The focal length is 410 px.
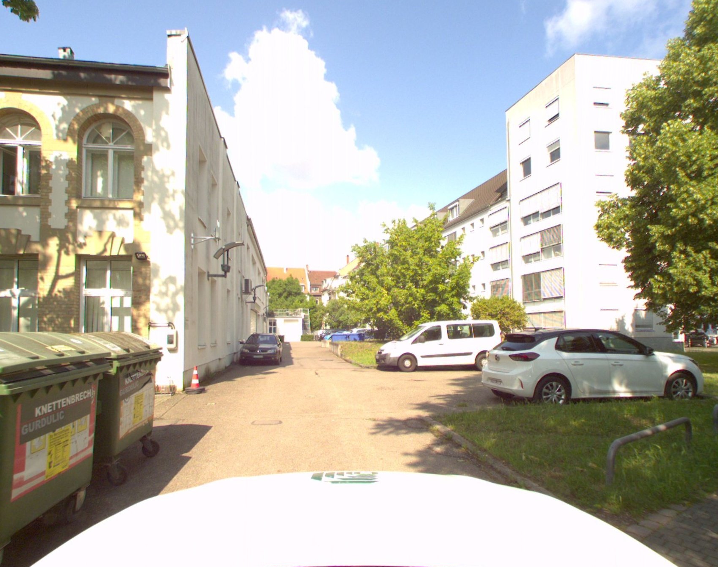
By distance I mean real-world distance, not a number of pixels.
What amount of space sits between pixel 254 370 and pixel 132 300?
20.9ft

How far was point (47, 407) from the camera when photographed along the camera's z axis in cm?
272

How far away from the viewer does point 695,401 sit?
614 cm

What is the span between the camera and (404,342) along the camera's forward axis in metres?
15.8

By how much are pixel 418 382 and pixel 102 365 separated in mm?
9022

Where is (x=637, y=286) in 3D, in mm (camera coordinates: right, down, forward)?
(10476, 175, 16140)

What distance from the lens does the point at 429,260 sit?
2475 centimetres

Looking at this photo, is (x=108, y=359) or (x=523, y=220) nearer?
(x=108, y=359)

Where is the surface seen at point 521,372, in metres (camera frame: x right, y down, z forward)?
(2.98, 1.64, 7.65)

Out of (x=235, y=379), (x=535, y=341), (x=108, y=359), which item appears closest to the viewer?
(x=108, y=359)

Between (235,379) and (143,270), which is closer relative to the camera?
(143,270)

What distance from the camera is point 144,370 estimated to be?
419cm

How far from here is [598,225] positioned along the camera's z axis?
1625 cm

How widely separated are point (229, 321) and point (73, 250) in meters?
6.99

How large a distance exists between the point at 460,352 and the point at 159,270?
1109 centimetres

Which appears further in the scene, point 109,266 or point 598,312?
point 598,312

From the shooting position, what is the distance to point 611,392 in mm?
7301

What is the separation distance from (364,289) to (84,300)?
61.8 feet

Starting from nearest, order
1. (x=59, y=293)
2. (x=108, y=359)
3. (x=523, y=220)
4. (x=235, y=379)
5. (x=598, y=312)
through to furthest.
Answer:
(x=108, y=359)
(x=59, y=293)
(x=235, y=379)
(x=598, y=312)
(x=523, y=220)

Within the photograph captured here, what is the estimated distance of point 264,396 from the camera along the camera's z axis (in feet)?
29.0

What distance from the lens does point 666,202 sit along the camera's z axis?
45.0 feet

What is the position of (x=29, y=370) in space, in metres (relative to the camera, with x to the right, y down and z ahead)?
(-2.13, 0.55, 2.51)

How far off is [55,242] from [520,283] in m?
32.3
